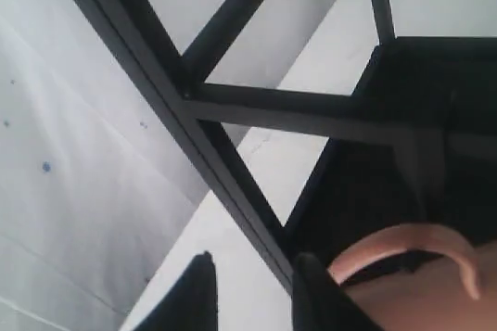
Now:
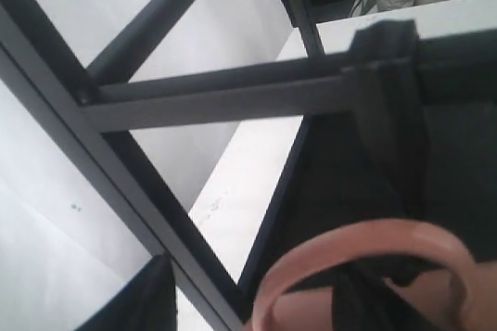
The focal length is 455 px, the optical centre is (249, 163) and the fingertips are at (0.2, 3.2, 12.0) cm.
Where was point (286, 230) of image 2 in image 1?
[327, 191]
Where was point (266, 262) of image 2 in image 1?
[310, 213]
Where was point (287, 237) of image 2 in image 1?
[328, 198]
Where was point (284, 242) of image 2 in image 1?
[325, 200]
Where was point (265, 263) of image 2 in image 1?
[308, 214]
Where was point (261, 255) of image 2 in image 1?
[303, 205]
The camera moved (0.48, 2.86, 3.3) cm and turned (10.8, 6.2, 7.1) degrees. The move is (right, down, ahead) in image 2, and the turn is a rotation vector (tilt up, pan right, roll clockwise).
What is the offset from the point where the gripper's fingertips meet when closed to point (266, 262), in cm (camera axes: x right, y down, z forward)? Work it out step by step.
Match in image 1: (310, 213)
Lens distortion: small
With the camera's turn undone = (310, 213) rotated by (-10.8, -6.2, -7.1) degrees = (273, 296)
Parallax in y = 296 - 262 = 34 px
Pixels from centre = 296 - 163 = 133 px
Depth = (focal length * move down - pixels from centre * move ahead) / parallax = (455 * 2.86 - 133 * 3.3) / 34 = (1301.3 - 438.9) / 34 = 862.4 / 34 = 25.4 cm
Right of the camera = (x - centre x) * depth / focal length = (266 - 249) * 25.4 / 455 = 0.9 cm
Down from the camera = (y - centre y) * depth / focal length = (262 - 163) * 25.4 / 455 = 5.5 cm
Offset = (right, down, depth) - fingertips = (0.9, 5.5, 25.4) - (0.2, 3.2, 12.0) = (0.7, 2.3, 13.4) cm
Is that point where the fingertips would close? no
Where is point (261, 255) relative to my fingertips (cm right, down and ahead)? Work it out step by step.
Match in image 1: (303, 205)
Lens distortion: small
With the camera's turn undone = (303, 205) rotated by (-10.8, -6.2, -7.1) degrees = (265, 289)
Parallax in y = 289 - 255 = 34 px
Pixels from centre = 289 - 163 = 126 px
Depth = (focal length * move down - pixels from centre * move ahead) / parallax = (455 * 2.86 - 126 * 3.3) / 34 = (1301.3 - 415.8) / 34 = 885.5 / 34 = 26.0 cm
Right of the camera = (x - centre x) * depth / focal length = (261 - 249) * 26.0 / 455 = 0.7 cm
Down from the camera = (y - centre y) * depth / focal length = (255 - 163) * 26.0 / 455 = 5.3 cm
Offset = (right, down, depth) - fingertips = (0.7, 5.3, 26.0) - (0.2, 3.2, 12.0) = (0.5, 2.1, 14.0) cm
Is that point where the fingertips would close? no
